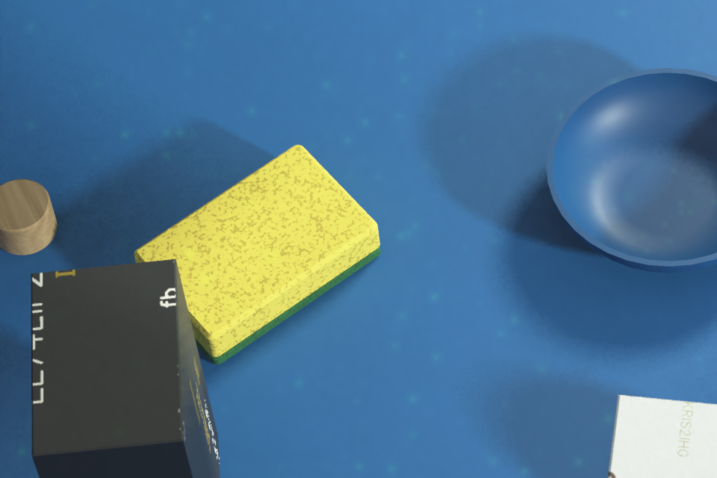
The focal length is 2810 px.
Query: I'd like the distance from the camera to the box at [118, 376]. Measure in cm.
Result: ~118 cm.
Query: I'd like the distance from the camera to the bowl at [641, 169]. Measure in cm.
Result: ~140 cm.
Query: I'd like the distance from the camera to the sponge at [264, 251]. Measure in cm.
Result: ~136 cm.
Query: I'd like the distance from the camera to the spot at pixel [63, 395]. Measure in cm.
Result: ~117 cm.
Query: I'd like the distance from the camera to the spot at pixel [101, 331]. Measure in cm.
Result: ~119 cm.
Query: I'd like the distance from the camera to the cylinder at [25, 217]. Measure in cm.
Result: ~139 cm.
Query: Estimate how far from the lens the spot at pixel [63, 140] is. Measure in cm.
Result: ~144 cm.
Query: So how far away from us is the spot at pixel [220, 211] in this picture? Measure in cm.
Result: ~138 cm.
